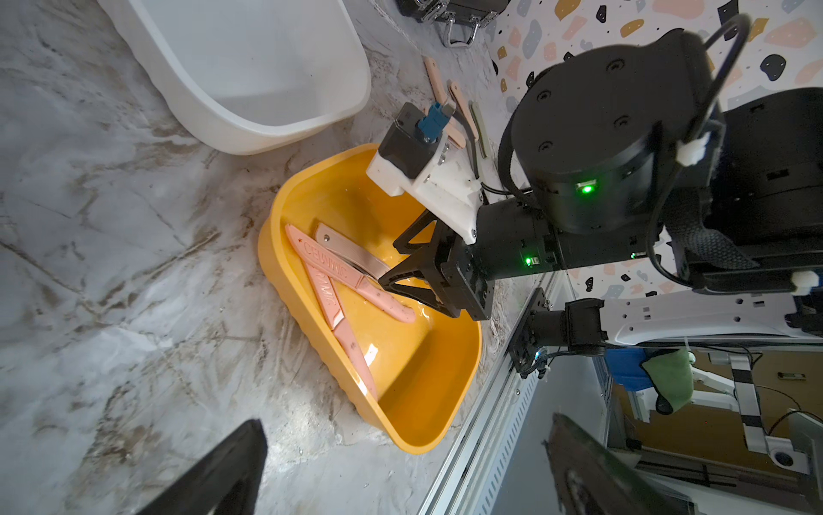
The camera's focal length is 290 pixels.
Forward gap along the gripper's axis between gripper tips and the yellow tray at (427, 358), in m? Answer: 0.193m
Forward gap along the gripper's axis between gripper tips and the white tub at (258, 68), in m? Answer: 0.236m
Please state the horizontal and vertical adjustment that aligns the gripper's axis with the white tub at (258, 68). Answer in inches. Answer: 5.1in to the left, then 4.7in up
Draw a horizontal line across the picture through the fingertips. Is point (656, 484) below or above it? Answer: below
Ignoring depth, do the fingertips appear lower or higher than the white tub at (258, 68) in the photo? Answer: lower
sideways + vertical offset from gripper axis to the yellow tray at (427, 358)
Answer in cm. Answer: 2.4cm to the right, then 15.1cm down
